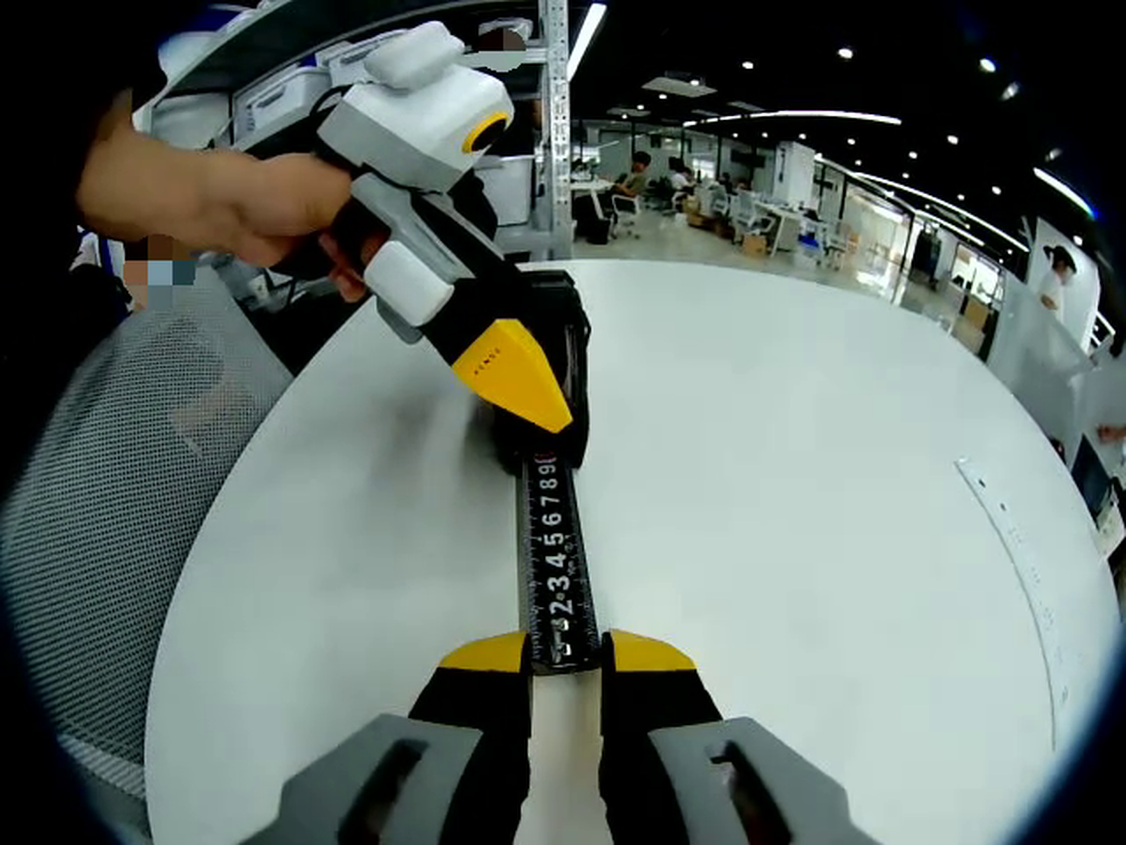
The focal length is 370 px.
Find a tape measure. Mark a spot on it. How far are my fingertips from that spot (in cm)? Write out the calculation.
Where the fingertips would meet: at (578, 620), depth: about 12.5 cm
Tape measure: at (553, 555), depth: about 13.2 cm
Forward = object depth - fingertip depth = 13.2 - 12.5 = 0.7 cm
Right of the fingertips: about -0.9 cm
Down from the fingertips: about -2.4 cm
Total distance = sqrt(forward^2 + right^2 + down^2) = sqrt(0.7^2 + (-0.9)^2 + (-2.4)^2) = 2.7 cm
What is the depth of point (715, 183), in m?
3.898
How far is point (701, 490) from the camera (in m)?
0.183
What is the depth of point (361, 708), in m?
0.103
